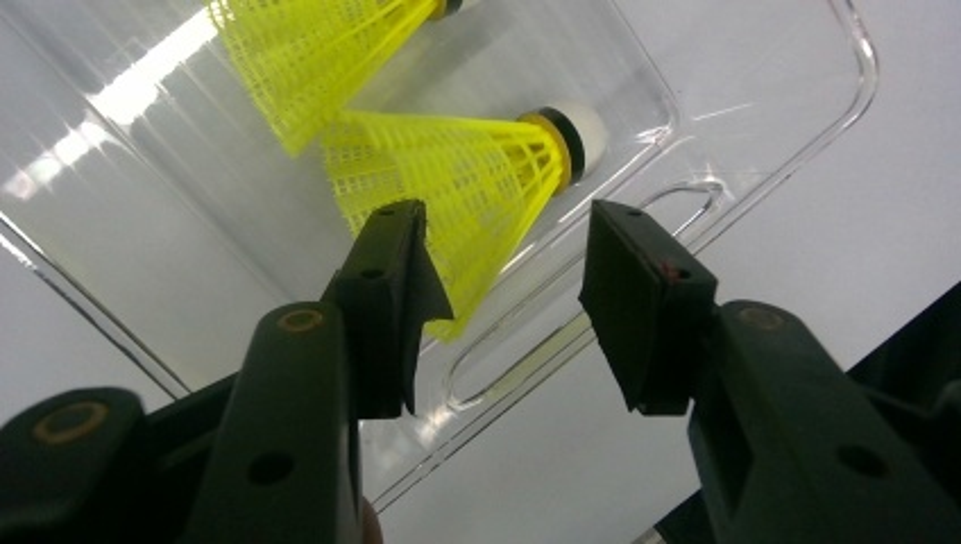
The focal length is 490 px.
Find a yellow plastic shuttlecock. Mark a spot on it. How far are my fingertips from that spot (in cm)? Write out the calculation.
Where the fingertips would meet: at (502, 251), depth ≈ 10.8 cm
Yellow plastic shuttlecock: at (486, 168), depth ≈ 13.4 cm
Forward = object depth − fingertip depth = 13.4 − 10.8 = 2.6 cm
Right of the fingertips ≈ -0.3 cm
Down from the fingertips ≈ -2.4 cm
Straight-line distance = √(forward² + right² + down²) = √(2.6² + (-0.3)² + (-2.4)²) = 3.6 cm
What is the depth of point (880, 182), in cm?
19.6
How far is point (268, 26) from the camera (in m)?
0.13
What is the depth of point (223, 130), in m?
0.16
